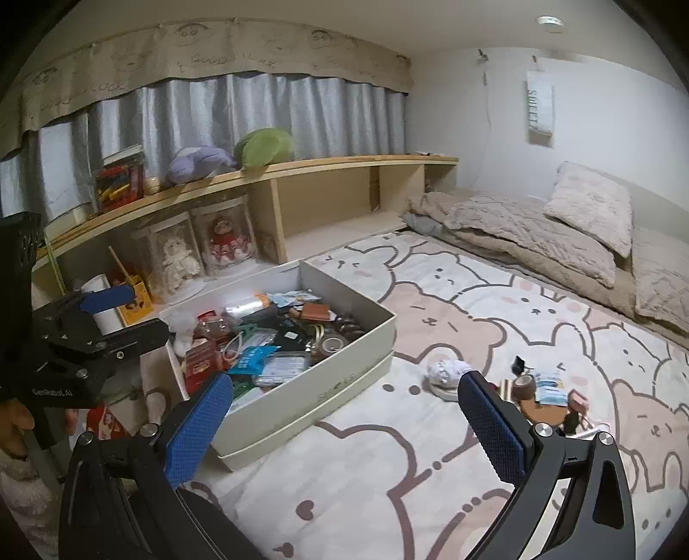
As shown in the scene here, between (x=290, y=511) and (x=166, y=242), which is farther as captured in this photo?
(x=166, y=242)

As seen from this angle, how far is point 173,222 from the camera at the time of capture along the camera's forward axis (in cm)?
53.6

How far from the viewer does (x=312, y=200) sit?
1013mm

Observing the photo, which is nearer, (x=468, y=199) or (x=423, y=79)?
(x=468, y=199)

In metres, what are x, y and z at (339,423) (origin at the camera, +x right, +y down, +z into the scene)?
(-0.011, 0.181, 0.351)

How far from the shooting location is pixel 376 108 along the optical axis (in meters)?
1.085

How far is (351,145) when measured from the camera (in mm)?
1108

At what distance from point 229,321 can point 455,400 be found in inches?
15.39

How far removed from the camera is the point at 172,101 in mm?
529

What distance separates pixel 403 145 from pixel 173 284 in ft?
4.449

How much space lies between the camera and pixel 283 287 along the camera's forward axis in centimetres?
54.6

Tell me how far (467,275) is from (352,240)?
0.398 metres

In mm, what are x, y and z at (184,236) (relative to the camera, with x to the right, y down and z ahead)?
(-438, -162, 604)

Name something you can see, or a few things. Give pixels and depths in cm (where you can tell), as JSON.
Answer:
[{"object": "brown tape roll", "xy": [522, 384], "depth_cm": 35.1}, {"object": "white cardboard box", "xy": [345, 378], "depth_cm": 35.6}, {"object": "blue packet", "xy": [549, 383], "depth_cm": 35.3}, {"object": "tape ring", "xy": [445, 372]}]

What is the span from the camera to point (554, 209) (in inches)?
27.87

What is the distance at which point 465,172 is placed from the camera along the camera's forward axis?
3.878 ft

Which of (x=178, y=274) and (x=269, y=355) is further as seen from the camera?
(x=178, y=274)

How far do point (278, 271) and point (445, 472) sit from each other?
0.458 m
